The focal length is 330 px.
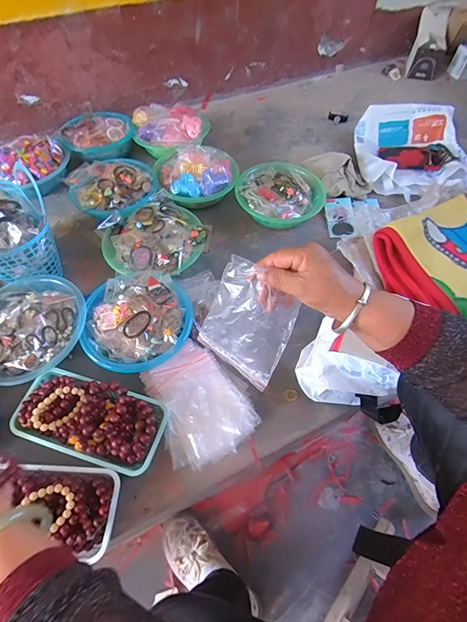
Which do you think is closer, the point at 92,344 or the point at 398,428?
the point at 92,344

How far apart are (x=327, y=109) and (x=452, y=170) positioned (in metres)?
0.526

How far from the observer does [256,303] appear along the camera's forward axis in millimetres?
387

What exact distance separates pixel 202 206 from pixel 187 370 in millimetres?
493

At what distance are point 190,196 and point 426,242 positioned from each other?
1.940 ft

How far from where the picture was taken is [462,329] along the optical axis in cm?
34.0

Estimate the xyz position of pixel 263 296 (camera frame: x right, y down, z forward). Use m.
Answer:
(0.036, -0.017, 0.387)

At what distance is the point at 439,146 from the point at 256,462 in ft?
3.470

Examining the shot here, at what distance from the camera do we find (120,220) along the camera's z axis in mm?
800

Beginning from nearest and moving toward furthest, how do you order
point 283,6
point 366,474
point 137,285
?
point 137,285 < point 366,474 < point 283,6

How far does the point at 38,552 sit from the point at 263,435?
0.413 meters

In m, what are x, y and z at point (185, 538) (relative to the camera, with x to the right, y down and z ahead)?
(-0.097, 0.455, 0.657)

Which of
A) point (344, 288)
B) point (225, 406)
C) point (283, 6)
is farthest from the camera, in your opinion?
point (283, 6)

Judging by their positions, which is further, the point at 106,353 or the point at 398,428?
the point at 398,428

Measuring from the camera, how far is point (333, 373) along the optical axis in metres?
0.619

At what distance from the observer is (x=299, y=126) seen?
1.165 m

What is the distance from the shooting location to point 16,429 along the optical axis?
573mm

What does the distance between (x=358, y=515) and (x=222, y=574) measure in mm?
329

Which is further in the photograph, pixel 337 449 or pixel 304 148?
pixel 304 148

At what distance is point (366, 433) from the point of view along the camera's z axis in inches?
32.17

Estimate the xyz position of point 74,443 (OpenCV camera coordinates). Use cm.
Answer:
(-27.1, 22.6, 55.9)

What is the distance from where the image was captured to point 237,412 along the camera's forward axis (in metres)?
0.614

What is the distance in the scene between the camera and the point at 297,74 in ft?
4.348
